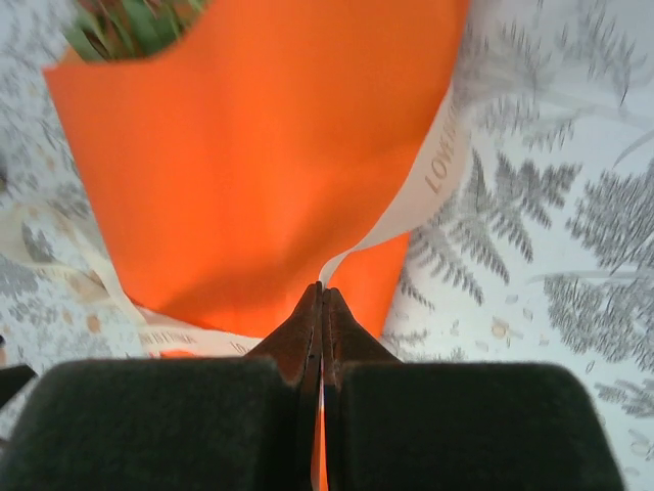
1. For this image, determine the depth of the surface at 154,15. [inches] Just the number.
10.2
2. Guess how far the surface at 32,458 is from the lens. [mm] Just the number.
30
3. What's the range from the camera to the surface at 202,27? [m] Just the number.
0.210
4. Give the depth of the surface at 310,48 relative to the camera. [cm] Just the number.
19.4
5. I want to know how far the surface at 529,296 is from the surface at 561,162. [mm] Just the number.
75
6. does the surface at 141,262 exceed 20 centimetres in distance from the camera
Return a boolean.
true
